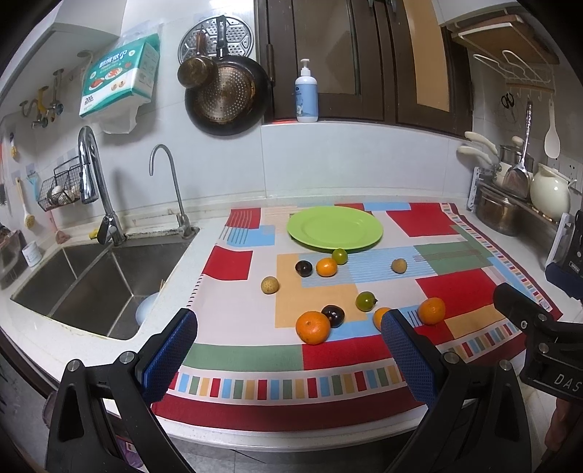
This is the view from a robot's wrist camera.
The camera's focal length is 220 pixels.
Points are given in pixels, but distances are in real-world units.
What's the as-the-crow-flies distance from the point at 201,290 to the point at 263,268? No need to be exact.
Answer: 12 centimetres
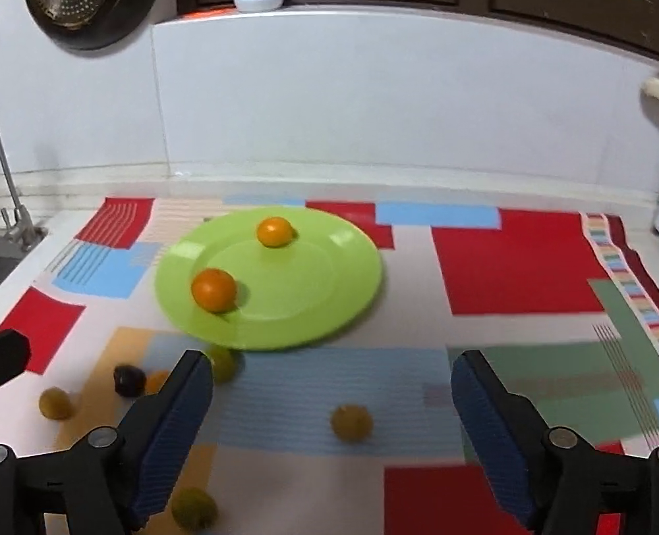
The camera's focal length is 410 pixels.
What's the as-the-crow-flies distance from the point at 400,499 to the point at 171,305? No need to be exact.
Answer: 24 centimetres
